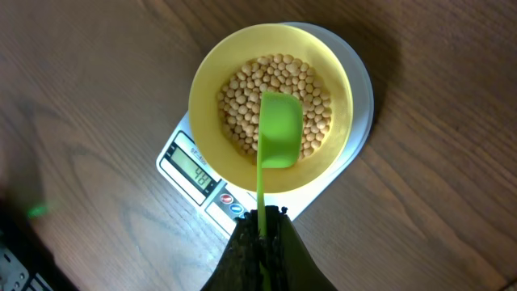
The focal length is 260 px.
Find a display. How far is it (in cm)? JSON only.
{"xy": [192, 170], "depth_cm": 28.3}
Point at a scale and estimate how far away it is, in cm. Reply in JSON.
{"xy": [221, 201], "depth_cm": 27.6}
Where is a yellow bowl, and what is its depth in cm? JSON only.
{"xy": [262, 40], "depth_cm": 19.4}
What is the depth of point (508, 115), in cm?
21.4
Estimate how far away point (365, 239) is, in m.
0.258
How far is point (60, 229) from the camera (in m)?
0.376
